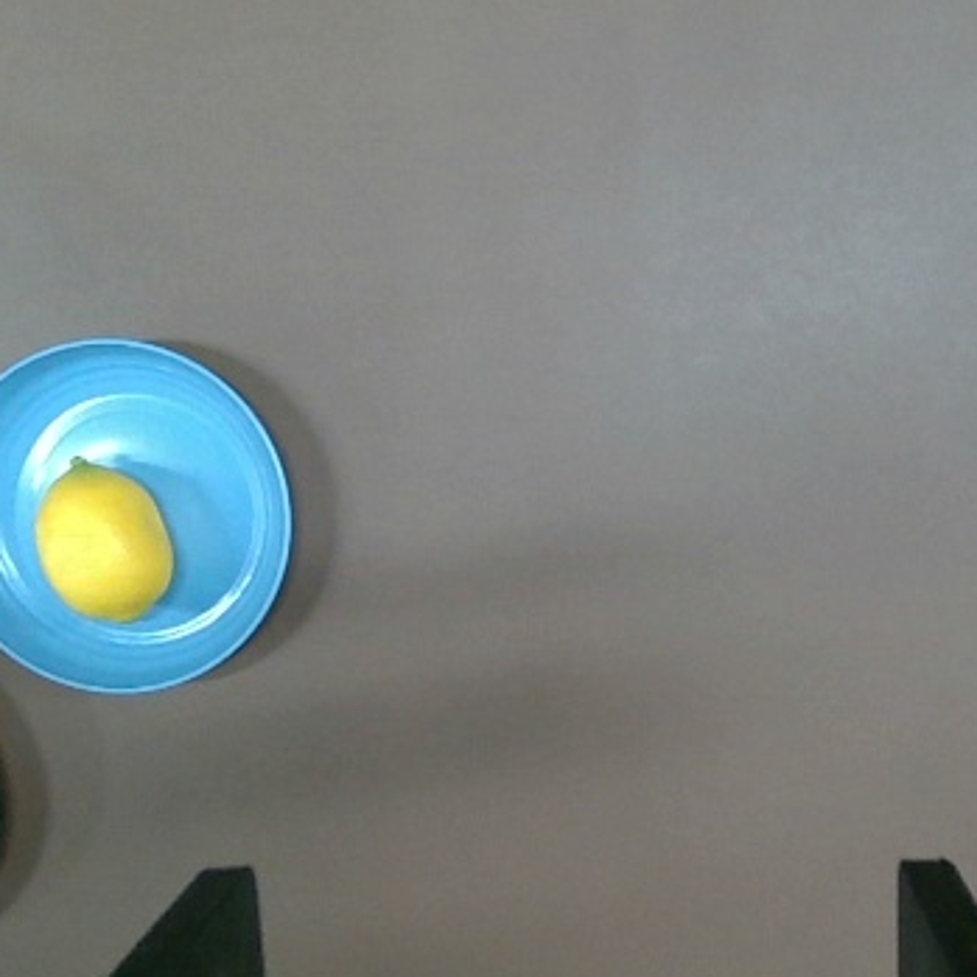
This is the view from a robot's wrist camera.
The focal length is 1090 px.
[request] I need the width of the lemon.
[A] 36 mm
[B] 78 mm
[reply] B
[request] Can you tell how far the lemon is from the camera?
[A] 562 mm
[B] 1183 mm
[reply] A
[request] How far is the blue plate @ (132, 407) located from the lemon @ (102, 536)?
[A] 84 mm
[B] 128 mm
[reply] A
